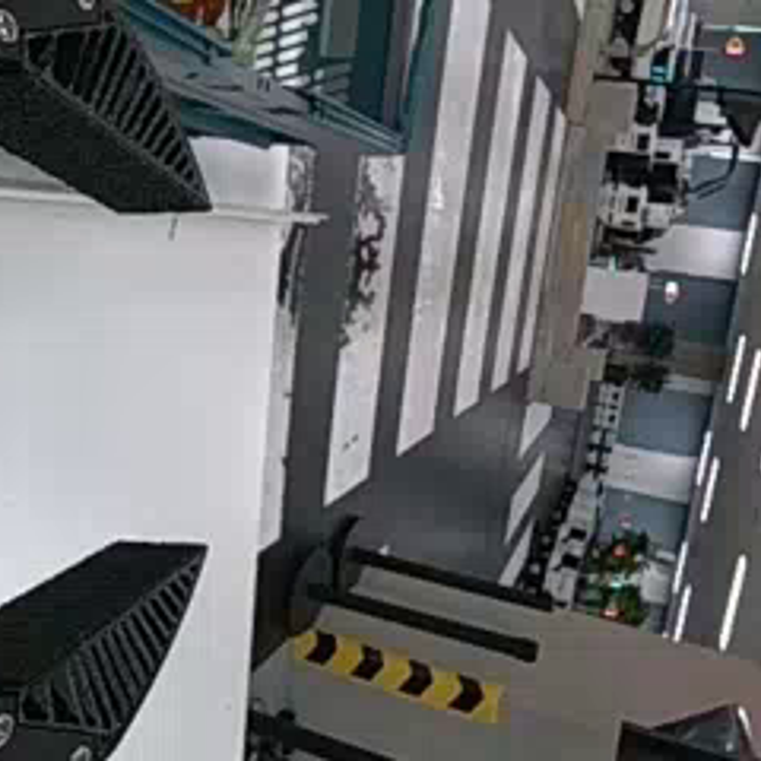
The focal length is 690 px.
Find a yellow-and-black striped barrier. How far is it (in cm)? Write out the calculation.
Location: (445, 689)
Edges: (297, 644), (500, 707)
Apparent size = sqrt((500 - 297)^2 + (707 - 644)^2) = 213 px
Physical size ≈ 78.0 cm
Distance from the camera = focal length * physical size / apparent size = 690 * 78.0 / 213 = 252.7 cm
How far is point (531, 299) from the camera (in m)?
5.94
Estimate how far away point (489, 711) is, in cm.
235.9
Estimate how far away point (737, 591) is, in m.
8.20
